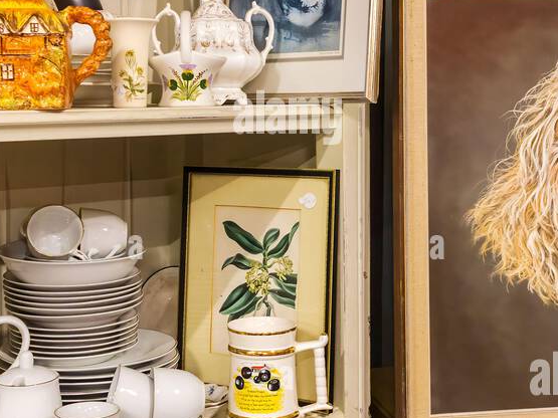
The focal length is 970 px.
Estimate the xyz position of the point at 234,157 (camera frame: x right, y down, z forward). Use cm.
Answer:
(-8, -9, 165)

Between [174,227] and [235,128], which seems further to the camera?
[174,227]

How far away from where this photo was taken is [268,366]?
1.40 meters

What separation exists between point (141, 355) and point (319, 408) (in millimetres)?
275

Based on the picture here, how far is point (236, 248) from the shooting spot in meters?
1.55

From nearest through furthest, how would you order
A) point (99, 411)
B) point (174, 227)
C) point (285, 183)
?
point (99, 411) → point (285, 183) → point (174, 227)

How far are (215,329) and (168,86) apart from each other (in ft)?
1.37

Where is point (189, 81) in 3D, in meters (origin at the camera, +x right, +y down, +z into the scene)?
(-0.13, -0.18, 1.36)

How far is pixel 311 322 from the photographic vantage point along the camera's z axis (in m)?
1.48

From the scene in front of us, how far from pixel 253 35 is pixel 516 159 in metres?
0.45

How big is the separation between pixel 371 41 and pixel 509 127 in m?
0.26

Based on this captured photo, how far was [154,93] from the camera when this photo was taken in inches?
63.5

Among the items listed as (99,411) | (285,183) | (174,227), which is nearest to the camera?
(99,411)

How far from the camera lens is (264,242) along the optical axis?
152 centimetres

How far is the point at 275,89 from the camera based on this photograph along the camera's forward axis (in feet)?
5.00

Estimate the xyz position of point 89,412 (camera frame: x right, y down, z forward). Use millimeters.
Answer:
(-244, 262, 1267)

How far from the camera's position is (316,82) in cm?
146

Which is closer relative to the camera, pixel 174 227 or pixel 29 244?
pixel 29 244

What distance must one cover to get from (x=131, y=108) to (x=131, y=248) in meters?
0.26

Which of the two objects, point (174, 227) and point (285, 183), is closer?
point (285, 183)

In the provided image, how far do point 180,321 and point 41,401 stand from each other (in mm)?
370

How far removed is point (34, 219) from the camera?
1417 mm

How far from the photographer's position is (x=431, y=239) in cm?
145
